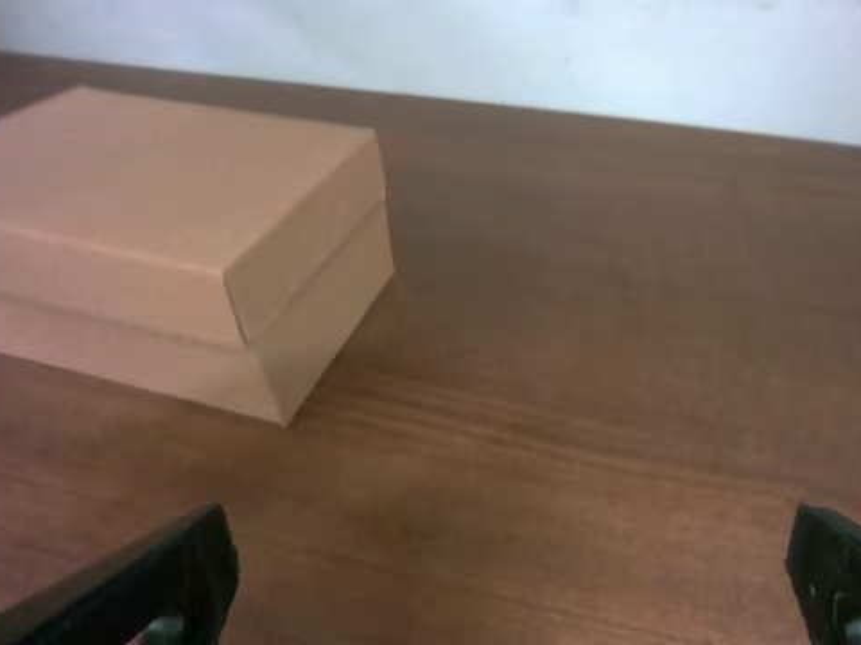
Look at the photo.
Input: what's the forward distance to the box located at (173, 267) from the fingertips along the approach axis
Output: That'd be 14.5 cm.
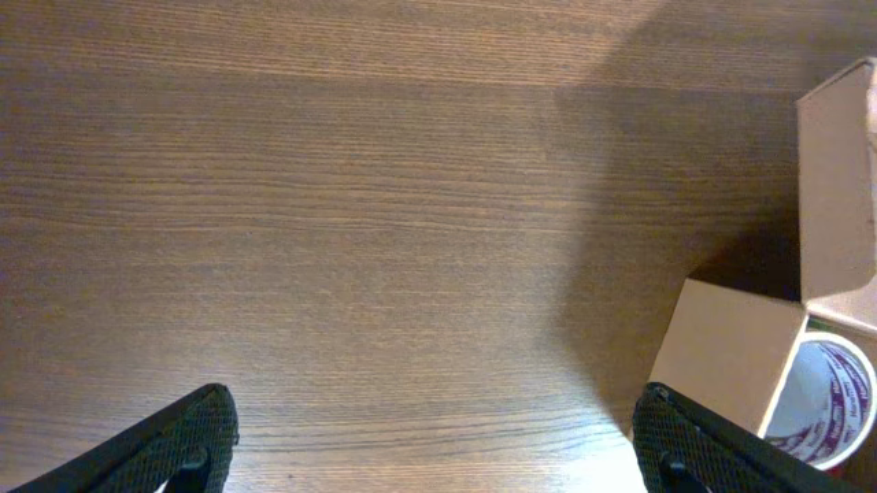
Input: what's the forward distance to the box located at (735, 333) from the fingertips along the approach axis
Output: That'd be 15.1 cm.
